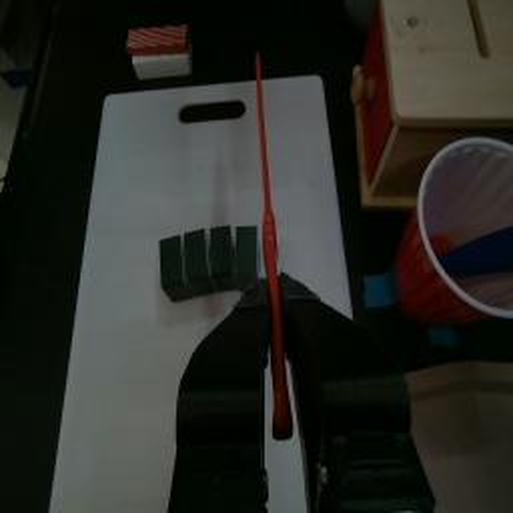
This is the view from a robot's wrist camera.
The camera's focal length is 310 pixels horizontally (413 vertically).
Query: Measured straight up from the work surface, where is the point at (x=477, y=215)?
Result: ~6.2 cm
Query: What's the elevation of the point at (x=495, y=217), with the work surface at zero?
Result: ~7.1 cm
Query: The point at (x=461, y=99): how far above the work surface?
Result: ~10.7 cm
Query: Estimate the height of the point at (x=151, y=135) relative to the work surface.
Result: ~0.0 cm
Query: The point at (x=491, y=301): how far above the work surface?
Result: ~7.0 cm
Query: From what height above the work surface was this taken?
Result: ~29.5 cm
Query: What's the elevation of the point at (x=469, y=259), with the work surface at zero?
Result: ~6.8 cm
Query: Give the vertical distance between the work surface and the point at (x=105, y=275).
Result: ~0.0 cm
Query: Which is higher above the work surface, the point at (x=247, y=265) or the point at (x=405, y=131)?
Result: the point at (x=405, y=131)
